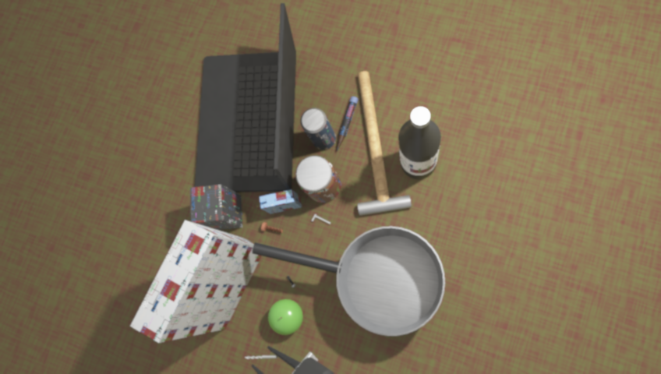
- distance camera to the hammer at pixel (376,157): 108.3 cm.
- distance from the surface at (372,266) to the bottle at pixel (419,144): 31.0 cm.
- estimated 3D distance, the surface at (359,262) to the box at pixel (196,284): 36.0 cm.
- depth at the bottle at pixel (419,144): 87.5 cm.
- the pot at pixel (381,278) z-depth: 105.3 cm.
